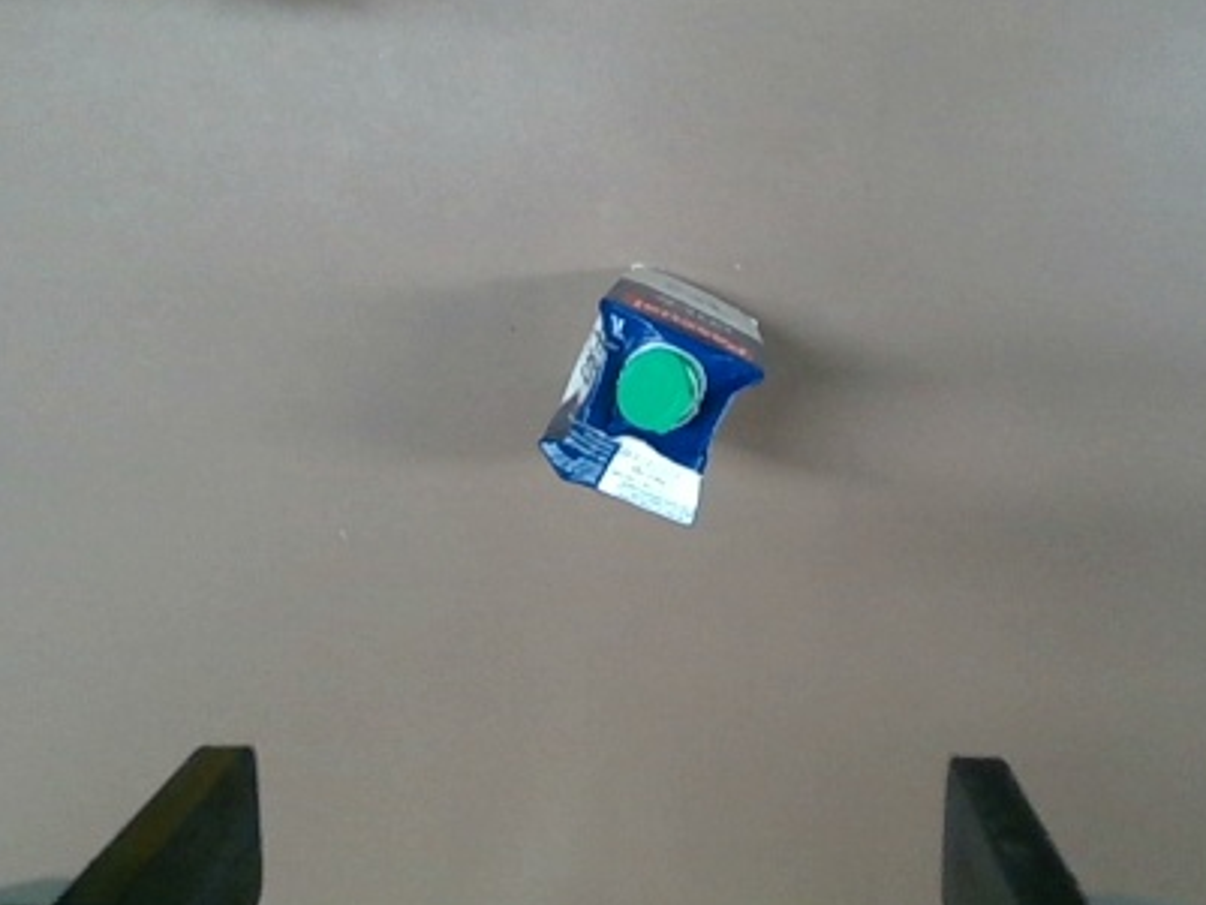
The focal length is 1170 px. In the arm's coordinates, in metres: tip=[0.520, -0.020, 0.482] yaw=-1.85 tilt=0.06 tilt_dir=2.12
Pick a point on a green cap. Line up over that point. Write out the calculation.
Green cap: pixel (657, 395)
Where the gripper would land: (679, 443)
Gap right in the image ≈ -0.008 m
Gap up in the image ≈ 0.021 m
Image right, in the arm's axes = (cos(yaw), sin(yaw)) = (cos(-1.85), sin(-1.85)) = (-0.276, -0.961)
Image up, in the arm's axes = (-sin(yaw), cos(yaw)) = (0.961, -0.276)
Move = gap right · image right + gap up · image up = -0.008 · (-0.276, -0.961) + 0.021 · (0.961, -0.276) = (0.022, 0.002) m
Goal = tip + move = (0.520, -0.020) + (0.022, 0.002) = (0.542, -0.018) m
Length of the move = √(0.022² + 0.002²) = 0.022 m
Lined up to begin with (within 0.02 m)? 0.022 ≥ 0.02, so no
